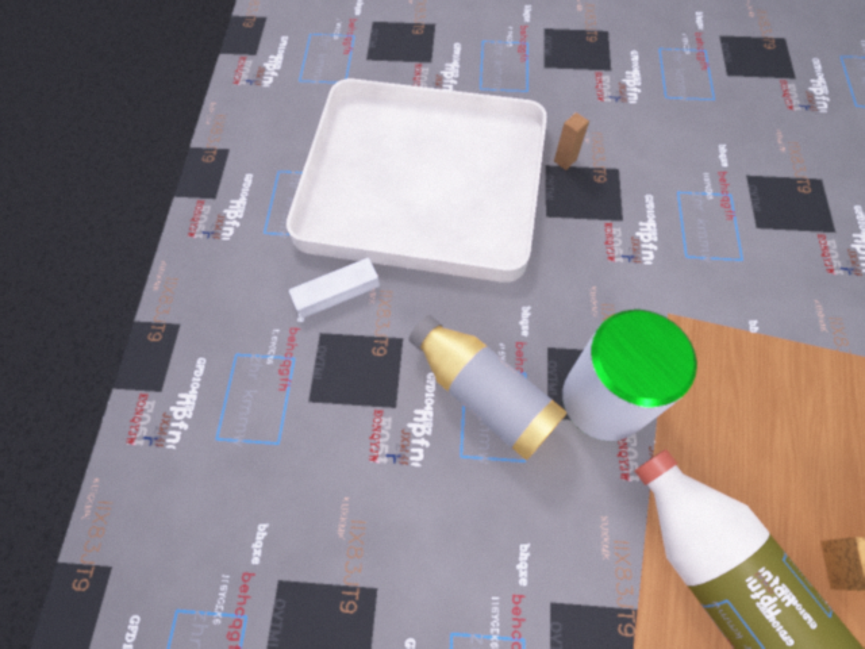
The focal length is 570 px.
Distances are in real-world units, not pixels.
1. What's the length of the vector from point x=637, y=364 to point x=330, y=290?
Approximately 277 mm
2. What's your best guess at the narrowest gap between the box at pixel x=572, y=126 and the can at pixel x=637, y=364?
Approximately 215 mm
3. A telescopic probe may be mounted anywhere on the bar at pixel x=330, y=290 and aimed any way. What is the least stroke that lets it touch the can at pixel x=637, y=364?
Approximately 194 mm
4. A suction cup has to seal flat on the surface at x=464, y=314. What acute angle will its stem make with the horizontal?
Approximately 90 degrees
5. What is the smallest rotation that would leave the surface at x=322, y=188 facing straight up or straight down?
Approximately 0 degrees
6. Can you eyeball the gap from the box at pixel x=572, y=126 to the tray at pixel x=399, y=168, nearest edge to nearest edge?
Approximately 15 mm
